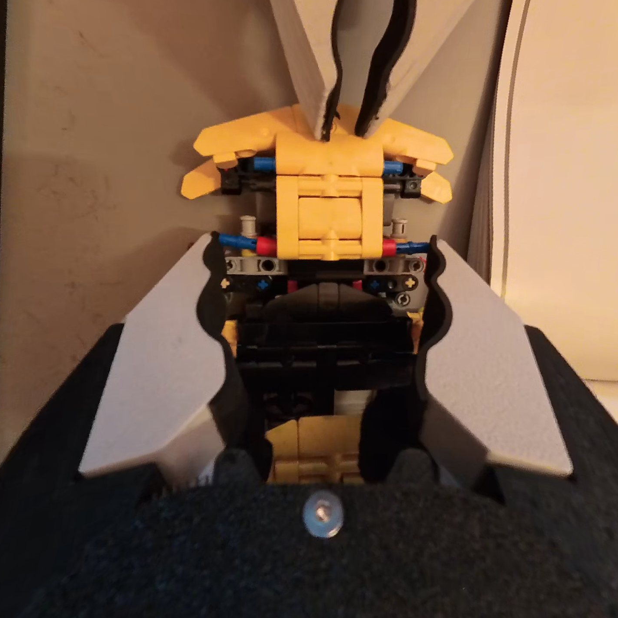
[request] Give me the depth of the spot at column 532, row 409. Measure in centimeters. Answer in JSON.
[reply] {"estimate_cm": 6.8}
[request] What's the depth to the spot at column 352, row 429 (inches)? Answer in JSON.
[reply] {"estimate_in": 4.9}
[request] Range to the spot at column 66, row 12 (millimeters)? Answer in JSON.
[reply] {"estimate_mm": 135}
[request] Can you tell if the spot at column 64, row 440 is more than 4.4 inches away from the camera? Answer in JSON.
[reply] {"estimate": false}
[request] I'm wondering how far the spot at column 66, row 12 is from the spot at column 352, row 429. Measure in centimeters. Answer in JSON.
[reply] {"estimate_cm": 19.7}
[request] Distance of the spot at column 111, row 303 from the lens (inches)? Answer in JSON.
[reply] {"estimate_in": 6.9}
